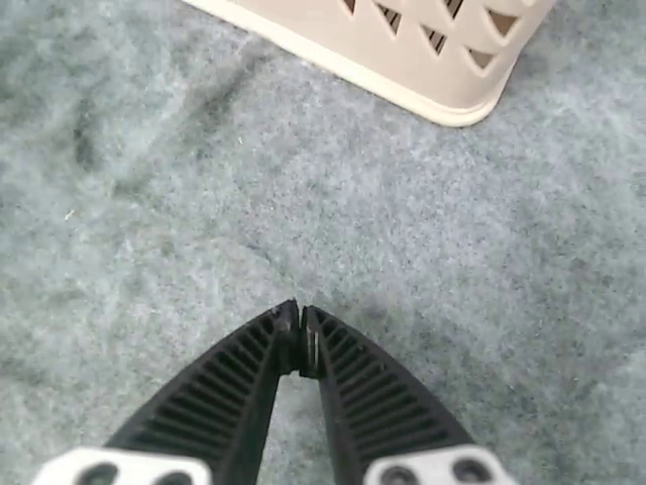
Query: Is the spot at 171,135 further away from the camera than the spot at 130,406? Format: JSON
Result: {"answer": true}
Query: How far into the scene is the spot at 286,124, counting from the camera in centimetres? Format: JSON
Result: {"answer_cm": 16.9}
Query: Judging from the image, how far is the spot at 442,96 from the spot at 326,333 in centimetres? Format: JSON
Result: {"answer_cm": 9.9}
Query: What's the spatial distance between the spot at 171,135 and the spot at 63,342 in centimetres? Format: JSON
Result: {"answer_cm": 7.7}
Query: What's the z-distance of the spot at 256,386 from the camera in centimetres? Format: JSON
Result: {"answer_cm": 9.3}
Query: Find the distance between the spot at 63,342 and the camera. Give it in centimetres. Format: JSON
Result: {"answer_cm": 14.3}
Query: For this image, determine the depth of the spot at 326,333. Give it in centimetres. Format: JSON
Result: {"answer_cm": 11.9}
